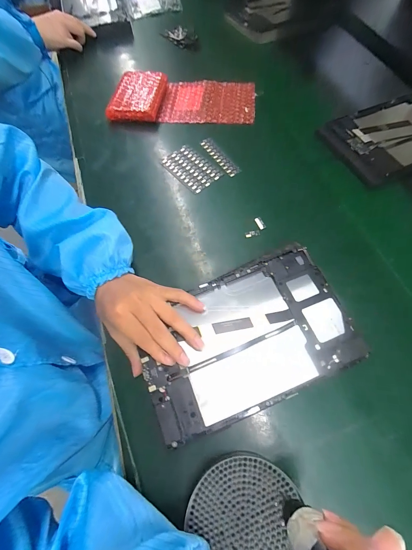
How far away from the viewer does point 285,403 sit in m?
0.29

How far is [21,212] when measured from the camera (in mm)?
301

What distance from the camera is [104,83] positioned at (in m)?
0.57

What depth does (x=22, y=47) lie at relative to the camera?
1.691ft

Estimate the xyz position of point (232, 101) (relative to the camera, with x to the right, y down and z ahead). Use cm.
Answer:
(5.3, -34.3, 50.0)

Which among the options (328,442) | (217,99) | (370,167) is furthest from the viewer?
(217,99)

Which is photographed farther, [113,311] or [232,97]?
[232,97]

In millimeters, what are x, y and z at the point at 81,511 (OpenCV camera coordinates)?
(-123, 235, 250)

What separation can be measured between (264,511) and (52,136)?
967 millimetres

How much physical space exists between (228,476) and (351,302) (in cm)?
24.8

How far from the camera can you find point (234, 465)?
0.26 m

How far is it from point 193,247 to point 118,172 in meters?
0.21

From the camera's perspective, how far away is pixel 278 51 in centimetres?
68.8

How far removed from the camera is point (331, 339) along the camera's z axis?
0.28 m

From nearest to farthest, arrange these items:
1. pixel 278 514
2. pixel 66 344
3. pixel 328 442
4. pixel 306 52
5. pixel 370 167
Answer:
pixel 278 514, pixel 328 442, pixel 66 344, pixel 370 167, pixel 306 52

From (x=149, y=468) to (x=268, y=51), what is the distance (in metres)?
0.95

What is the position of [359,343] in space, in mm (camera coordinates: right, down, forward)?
(171, 76, 281)

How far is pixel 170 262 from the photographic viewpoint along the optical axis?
369mm

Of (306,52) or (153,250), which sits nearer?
(153,250)

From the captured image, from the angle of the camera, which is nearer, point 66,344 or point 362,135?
point 66,344

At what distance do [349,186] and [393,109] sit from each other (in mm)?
215

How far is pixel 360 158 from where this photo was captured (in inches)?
16.38

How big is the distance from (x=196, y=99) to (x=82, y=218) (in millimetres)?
364
